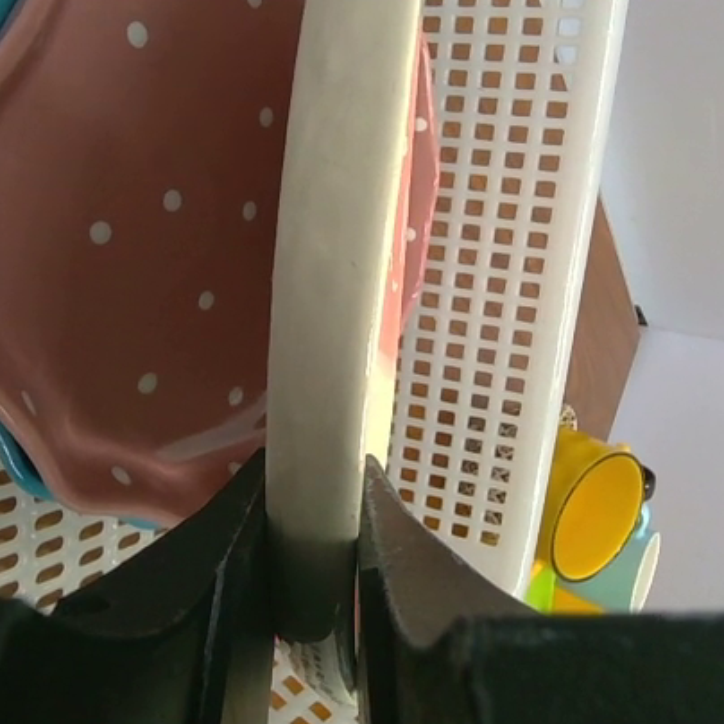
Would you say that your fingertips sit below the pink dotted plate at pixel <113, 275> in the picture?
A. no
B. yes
B
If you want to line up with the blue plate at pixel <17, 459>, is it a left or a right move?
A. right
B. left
B
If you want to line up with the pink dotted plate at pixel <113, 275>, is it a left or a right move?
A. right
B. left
B
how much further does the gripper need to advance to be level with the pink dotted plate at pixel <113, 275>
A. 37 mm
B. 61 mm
B
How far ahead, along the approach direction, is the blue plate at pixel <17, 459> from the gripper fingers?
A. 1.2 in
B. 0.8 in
B
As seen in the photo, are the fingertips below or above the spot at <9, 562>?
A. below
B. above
B
